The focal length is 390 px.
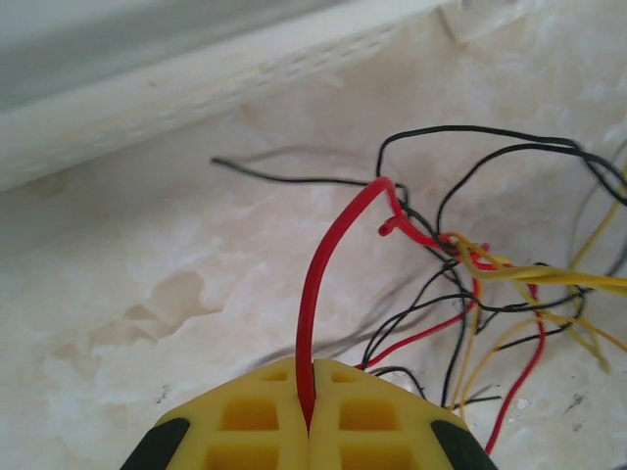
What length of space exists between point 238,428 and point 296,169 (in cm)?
15.0

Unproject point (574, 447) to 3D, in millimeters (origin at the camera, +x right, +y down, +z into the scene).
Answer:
(166, 130, 236)

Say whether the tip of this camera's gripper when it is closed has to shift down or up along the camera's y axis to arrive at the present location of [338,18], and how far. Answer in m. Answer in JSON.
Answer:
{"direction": "up", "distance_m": 0.106}

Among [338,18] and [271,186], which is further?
[271,186]

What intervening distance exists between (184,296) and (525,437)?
217 millimetres

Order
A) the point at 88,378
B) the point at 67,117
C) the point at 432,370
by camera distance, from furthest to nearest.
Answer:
1. the point at 432,370
2. the point at 88,378
3. the point at 67,117

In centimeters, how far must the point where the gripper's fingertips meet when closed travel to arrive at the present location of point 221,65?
9.4

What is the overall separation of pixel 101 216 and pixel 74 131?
0.267 feet

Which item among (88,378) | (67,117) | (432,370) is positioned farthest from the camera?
(432,370)

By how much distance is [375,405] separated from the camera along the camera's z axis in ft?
0.236

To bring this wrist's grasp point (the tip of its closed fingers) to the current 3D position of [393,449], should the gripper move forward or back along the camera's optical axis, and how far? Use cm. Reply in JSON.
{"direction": "back", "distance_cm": 3.5}

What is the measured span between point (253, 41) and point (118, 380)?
0.164m

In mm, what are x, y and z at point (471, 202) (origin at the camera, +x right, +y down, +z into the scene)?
(96, -21, 225)

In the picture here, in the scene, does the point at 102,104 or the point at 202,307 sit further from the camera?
the point at 202,307

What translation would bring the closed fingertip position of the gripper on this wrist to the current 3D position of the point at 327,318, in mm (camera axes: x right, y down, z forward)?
(10, 9, 113)

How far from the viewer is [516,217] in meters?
0.231

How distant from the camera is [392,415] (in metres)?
0.069

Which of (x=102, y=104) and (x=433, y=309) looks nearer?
(x=102, y=104)

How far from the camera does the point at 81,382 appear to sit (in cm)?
18.2

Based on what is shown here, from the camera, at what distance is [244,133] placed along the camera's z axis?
0.653ft

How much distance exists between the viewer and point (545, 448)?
232 mm

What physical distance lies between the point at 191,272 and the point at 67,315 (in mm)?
61

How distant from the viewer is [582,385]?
0.782 feet

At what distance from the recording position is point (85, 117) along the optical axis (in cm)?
11.0

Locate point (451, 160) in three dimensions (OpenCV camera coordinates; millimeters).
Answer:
(84, -45, 223)

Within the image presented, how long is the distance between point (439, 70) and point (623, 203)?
151 mm

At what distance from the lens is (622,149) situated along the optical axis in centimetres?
24.7
